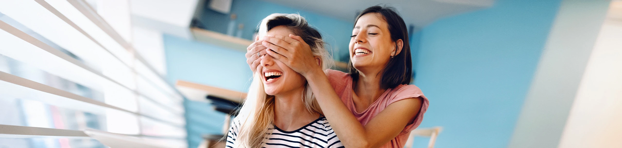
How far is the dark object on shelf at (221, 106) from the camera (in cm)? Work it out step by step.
Edge pixels: (205, 97), (241, 107)
True span ≈ 20.4 cm
Apparent span = sqrt((241 - 205)^2 + (107 - 97)^2) = 37 px
Focal length ≈ 320 px
Distance = focal length * true span / apparent span = 320 * 20.4 / 37 = 176.4 cm
